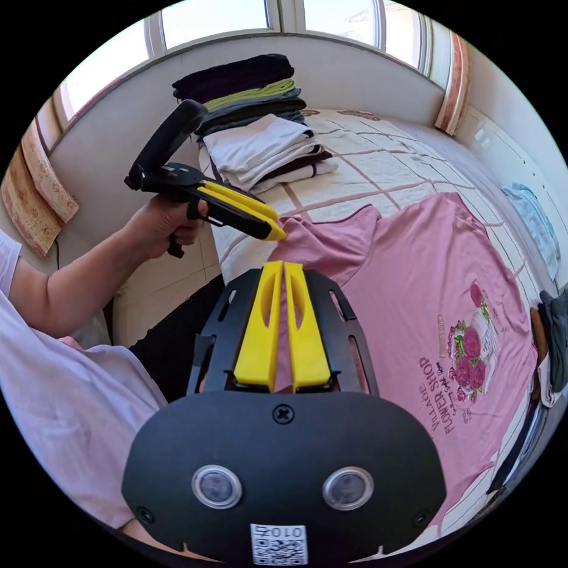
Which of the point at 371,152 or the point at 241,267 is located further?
the point at 371,152

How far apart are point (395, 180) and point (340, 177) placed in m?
0.157

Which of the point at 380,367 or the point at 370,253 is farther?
the point at 370,253

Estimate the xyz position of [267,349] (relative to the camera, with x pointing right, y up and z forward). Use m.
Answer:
(-0.007, -0.028, 0.070)

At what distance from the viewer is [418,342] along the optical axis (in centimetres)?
18.2

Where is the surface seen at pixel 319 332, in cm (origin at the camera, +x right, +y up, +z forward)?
(1.6, -2.3, 7.7)

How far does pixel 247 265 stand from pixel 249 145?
269 millimetres

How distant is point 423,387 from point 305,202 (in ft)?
1.167

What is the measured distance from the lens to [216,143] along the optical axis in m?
0.336

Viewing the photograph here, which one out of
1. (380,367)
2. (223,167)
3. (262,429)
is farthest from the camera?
(223,167)

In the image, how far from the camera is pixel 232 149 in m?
0.300

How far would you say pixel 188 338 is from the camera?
33.1 cm

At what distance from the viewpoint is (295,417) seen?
4.4cm

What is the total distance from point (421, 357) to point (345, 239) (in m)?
0.205

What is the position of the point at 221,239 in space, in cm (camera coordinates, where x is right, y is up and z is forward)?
(-12.8, 9.0, 33.1)

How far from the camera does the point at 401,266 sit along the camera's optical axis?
0.750 feet

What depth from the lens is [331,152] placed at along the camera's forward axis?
0.399 m

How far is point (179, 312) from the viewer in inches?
14.94

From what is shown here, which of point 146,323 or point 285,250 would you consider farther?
point 146,323

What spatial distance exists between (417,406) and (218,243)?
1.454 ft

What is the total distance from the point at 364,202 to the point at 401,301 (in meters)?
0.207

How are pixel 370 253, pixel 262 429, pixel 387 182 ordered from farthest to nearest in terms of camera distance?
pixel 387 182 → pixel 370 253 → pixel 262 429

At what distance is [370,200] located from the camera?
299 mm
